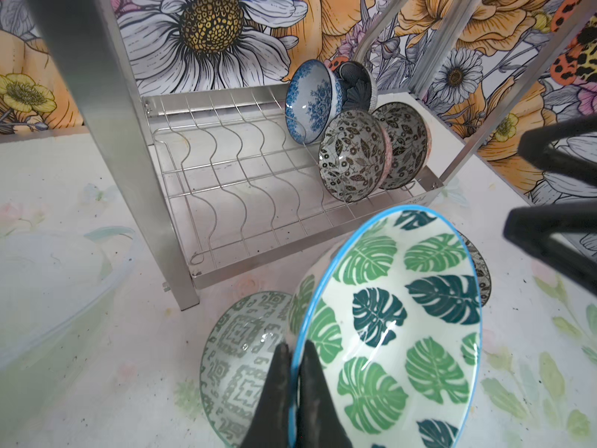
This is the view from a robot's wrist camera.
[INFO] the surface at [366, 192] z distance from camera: 33.9 centimetres
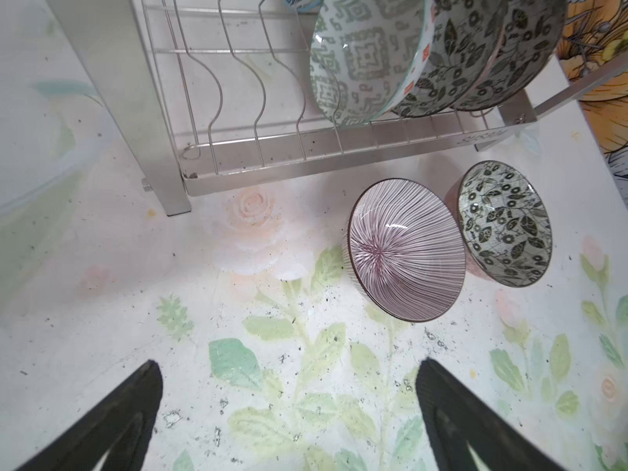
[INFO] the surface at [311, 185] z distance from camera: 27.3 centimetres
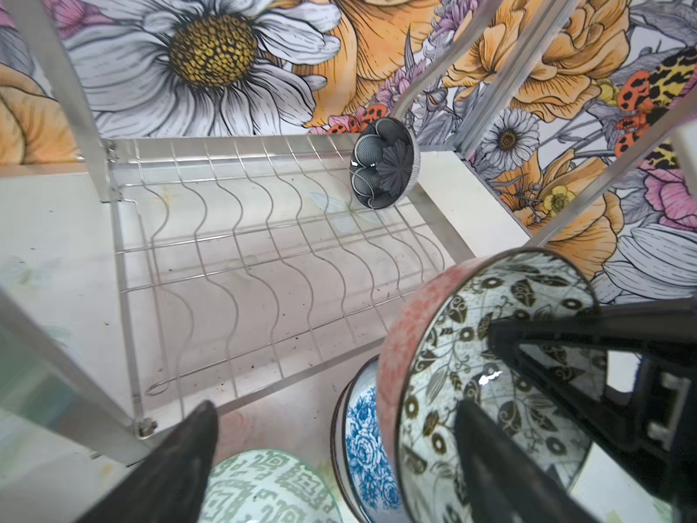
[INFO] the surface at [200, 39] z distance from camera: 33.1 centimetres
